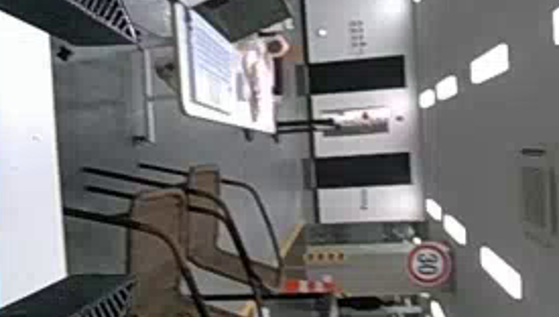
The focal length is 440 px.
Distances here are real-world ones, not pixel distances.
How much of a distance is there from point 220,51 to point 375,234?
6722 millimetres

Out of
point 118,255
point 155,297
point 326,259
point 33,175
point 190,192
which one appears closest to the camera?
point 33,175

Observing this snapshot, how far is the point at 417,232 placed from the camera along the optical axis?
752.2 centimetres

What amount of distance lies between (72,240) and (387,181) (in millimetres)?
6202

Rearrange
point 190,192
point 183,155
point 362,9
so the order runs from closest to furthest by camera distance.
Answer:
point 190,192, point 183,155, point 362,9

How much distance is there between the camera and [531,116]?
392.9cm

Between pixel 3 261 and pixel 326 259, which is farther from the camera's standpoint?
pixel 326 259

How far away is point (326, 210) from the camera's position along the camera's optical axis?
7.521 m

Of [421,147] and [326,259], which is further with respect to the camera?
[326,259]

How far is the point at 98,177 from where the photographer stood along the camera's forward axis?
6.403 ft

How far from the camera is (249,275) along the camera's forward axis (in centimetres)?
171.3

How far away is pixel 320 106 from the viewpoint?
7.332 meters

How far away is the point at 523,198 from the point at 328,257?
4367 mm

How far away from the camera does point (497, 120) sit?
189.56 inches

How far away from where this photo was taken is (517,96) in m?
4.212

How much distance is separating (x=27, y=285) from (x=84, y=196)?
1.485 m

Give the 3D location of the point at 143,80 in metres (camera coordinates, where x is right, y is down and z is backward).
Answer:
(-0.690, -0.398, -2.263)

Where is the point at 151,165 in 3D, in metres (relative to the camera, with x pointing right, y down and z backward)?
(-0.654, 0.037, -2.286)

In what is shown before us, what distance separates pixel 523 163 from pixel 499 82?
3.498ft

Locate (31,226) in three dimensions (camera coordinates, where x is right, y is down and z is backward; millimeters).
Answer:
(-262, 72, -473)

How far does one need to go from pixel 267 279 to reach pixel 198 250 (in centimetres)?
32.6

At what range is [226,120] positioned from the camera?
1.417 m

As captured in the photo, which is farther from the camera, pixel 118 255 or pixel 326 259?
pixel 326 259
